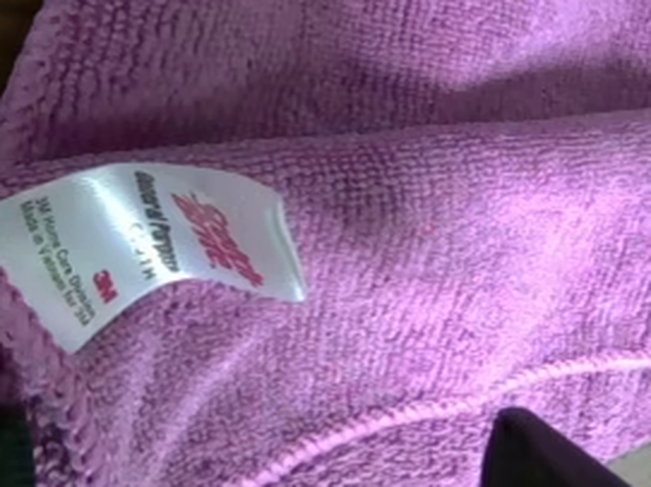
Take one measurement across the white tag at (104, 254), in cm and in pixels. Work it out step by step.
Physical size ≈ 3.2 cm
Edges: (8, 276), (284, 215)
Size in the image = √((284 − 8)² + (276 − 215)²) = 283 px
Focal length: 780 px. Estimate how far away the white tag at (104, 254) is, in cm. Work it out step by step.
Distance from the camera = focal length × physical size ÷ size in the image = 780 × 3.2 ÷ 283 = 8.8 cm
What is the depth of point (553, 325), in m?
0.15
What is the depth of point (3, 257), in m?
0.09
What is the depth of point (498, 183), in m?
0.13
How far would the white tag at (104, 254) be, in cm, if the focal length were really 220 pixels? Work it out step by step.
Distance from the camera = focal length × physical size ÷ size in the image = 220 × 3.2 ÷ 283 = 2.5 cm
